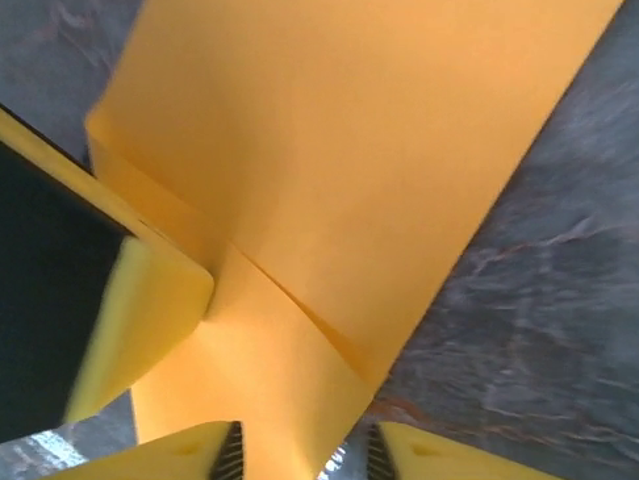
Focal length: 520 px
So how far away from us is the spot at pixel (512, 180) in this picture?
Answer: about 9.6 cm
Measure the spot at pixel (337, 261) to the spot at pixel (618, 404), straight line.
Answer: about 5.8 cm
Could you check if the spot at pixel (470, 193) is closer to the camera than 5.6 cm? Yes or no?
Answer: no
